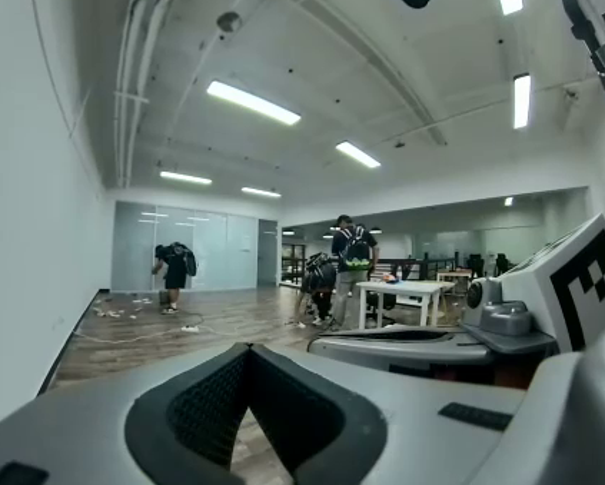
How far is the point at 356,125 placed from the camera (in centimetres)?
395.7

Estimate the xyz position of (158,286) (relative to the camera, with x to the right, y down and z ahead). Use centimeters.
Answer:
(-353.9, 115.3, 453.9)

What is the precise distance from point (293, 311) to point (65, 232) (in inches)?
148.64

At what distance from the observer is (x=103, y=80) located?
160.9 cm

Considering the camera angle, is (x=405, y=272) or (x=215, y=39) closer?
(x=215, y=39)

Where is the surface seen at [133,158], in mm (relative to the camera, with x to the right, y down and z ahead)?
(-4087, -2168, 4095)

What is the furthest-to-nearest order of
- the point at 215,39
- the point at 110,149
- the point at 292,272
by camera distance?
the point at 292,272
the point at 110,149
the point at 215,39

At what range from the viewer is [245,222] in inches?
249.76

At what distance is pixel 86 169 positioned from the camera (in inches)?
72.88

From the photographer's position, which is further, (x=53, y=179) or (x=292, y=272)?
(x=292, y=272)

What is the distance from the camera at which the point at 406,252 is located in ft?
21.250

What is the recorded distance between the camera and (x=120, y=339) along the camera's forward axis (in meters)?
1.779

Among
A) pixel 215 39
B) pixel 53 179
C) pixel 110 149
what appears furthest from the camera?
pixel 110 149

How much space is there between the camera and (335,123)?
393.2 centimetres

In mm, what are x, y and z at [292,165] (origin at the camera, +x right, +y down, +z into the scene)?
(-222, -2120, 5793)

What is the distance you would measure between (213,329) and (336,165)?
16.565 ft

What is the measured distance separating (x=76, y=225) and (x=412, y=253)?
7.553m

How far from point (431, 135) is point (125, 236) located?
7.062m

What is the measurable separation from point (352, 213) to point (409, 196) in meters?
1.431

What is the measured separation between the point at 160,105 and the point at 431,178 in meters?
5.464

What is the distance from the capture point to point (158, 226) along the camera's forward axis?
15.204ft

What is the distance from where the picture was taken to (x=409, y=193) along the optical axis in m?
4.753

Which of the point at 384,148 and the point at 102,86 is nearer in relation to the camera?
the point at 102,86
